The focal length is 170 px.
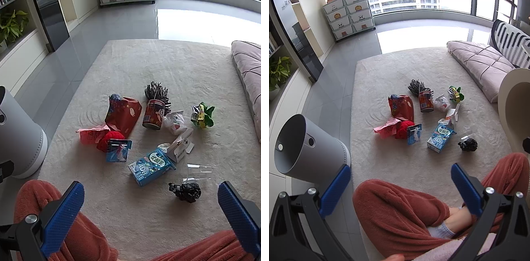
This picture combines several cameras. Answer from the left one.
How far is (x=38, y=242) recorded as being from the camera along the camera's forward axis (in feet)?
0.211

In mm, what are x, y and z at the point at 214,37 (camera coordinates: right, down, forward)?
(561, -655, 978)

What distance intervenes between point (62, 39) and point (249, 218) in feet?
4.965

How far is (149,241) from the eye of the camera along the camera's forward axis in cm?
40.1

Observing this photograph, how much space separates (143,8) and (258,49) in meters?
1.307

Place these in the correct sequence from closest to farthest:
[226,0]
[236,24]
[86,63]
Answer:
[86,63] → [236,24] → [226,0]

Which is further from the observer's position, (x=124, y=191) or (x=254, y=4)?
(x=254, y=4)

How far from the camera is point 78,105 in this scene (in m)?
0.732

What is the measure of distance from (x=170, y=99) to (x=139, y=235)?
1.669 ft

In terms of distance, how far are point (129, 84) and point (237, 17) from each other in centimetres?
158.3

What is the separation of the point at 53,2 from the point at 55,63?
525 mm

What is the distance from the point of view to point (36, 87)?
35.92 inches

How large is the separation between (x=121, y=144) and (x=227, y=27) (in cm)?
133.6

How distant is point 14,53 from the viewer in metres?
0.844

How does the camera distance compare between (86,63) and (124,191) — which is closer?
(124,191)

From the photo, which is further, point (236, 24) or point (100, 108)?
point (236, 24)

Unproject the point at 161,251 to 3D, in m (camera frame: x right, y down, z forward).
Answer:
(0.075, 0.325, 0.379)

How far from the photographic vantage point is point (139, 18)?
1304 millimetres

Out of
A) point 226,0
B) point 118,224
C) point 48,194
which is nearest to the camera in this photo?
point 48,194

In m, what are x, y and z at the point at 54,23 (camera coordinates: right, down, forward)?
(-0.602, -0.806, 1.052)

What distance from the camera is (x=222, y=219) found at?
1.294 feet

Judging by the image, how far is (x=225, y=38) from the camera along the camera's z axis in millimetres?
974

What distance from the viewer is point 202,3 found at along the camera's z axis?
5.030 ft
